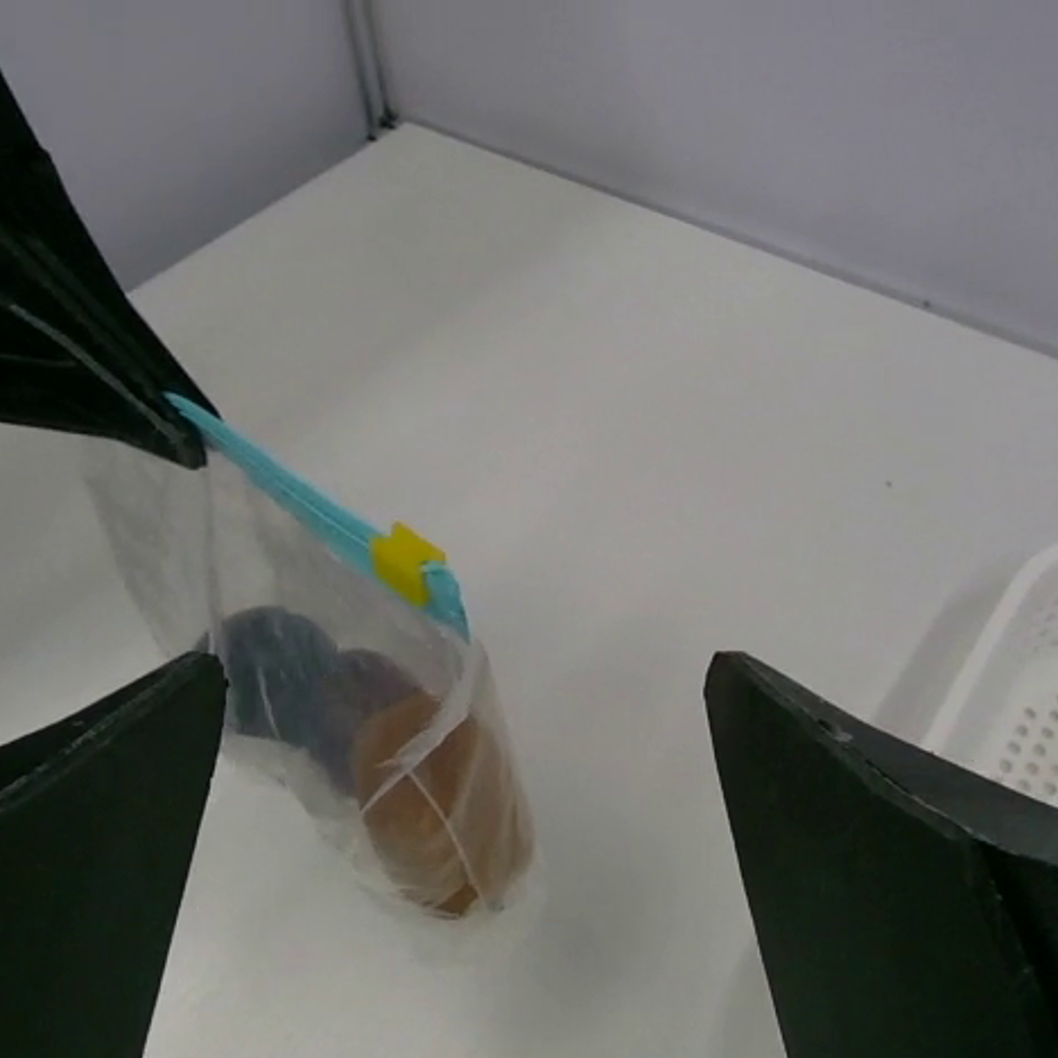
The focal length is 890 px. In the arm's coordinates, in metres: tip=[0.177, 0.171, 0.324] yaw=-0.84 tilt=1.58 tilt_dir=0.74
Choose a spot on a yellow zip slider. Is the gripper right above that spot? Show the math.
Yellow zip slider: at (399, 552)
Going straight down, the gripper lands at: (534, 1054)
Offset right in the image ≈ -0.012 m
Offset up in the image ≈ 0.021 m
Image right, in the arm's axes = (cos(yaw), sin(yaw)) = (cos(-0.84), sin(-0.84)) = (0.667, -0.745)
Image up, in the arm's axes = (-sin(yaw), cos(yaw)) = (0.745, 0.667)
Move = offset right × image right + offset up × image up = -0.012 × (0.667, -0.745) + 0.021 × (0.745, 0.667) = (0.008, 0.023) m
New position = tip + move = (0.177, 0.171) + (0.008, 0.023) = (0.185, 0.194) m
Length of the move = √(0.008² + 0.023²) = 0.024 m
Lined up (within 0.02 m)? 0.024 ≥ 0.02, so no
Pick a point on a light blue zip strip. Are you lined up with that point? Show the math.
Light blue zip strip: at (328, 521)
Going straight down, the gripper lands at: (534, 1054)
Offset right in the image ≈ -0.028 m
Offset up in the image ≈ 0.037 m
Image right, in the arm's axes = (cos(yaw), sin(yaw)) = (cos(-0.84), sin(-0.84)) = (0.667, -0.745)
Image up, in the arm's axes = (-sin(yaw), cos(yaw)) = (0.745, 0.667)
Move = offset right × image right + offset up × image up = -0.028 × (0.667, -0.745) + 0.037 × (0.745, 0.667) = (0.009, 0.046) m
New position = tip + move = (0.177, 0.171) + (0.009, 0.046) = (0.186, 0.217) m
Length of the move = √(0.009² + 0.046²) = 0.047 m
Lined up (within 0.02 m)? 0.047 ≥ 0.02, so no
